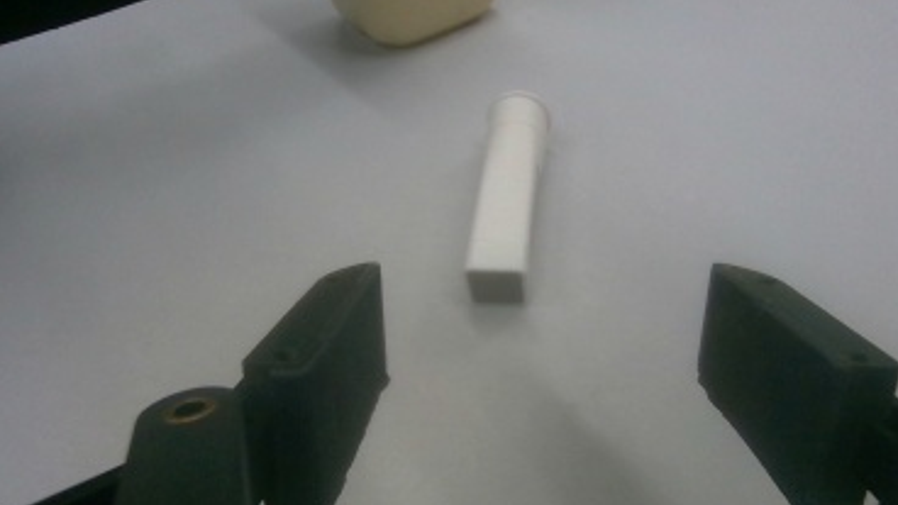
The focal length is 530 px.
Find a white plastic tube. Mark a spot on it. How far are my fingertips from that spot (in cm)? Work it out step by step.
Where the fingertips would meet: pixel (538, 294), depth ≈ 11.2 cm
White plastic tube: pixel (503, 220), depth ≈ 17.1 cm
Forward = object depth − fingertip depth = 17.1 − 11.2 = 5.9 cm
Right of the fingertips ≈ -0.7 cm
Down from the fingertips ≈ -2.0 cm
Total distance = √(forward² + right² + down²) = √(5.9² + (-0.7)² + (-2.0)²) = 6.3 cm
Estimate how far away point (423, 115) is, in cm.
25.2
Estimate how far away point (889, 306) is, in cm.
16.2
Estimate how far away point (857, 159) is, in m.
0.205
